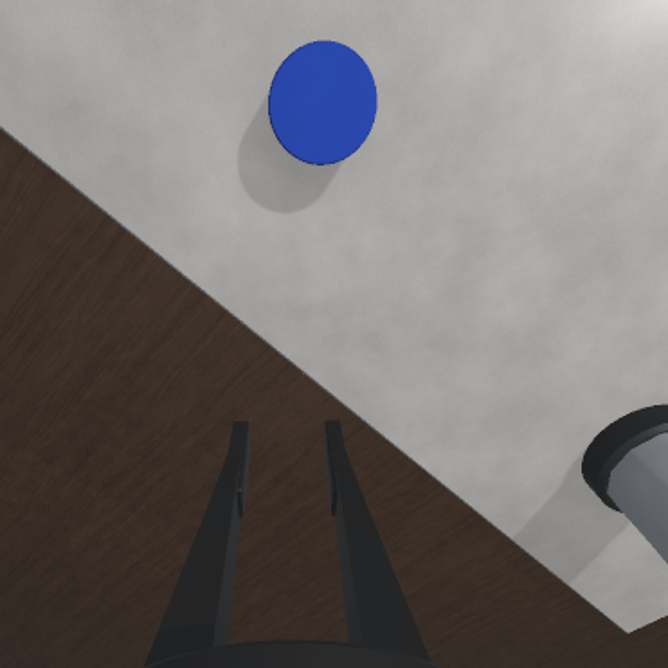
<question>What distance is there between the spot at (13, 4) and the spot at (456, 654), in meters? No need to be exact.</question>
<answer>2.77m</answer>
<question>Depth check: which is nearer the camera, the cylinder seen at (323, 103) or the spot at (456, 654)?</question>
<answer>the cylinder seen at (323, 103)</answer>
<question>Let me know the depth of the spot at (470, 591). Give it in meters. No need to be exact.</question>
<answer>1.92m</answer>
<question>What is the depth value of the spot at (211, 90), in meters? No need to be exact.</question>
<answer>0.19m</answer>
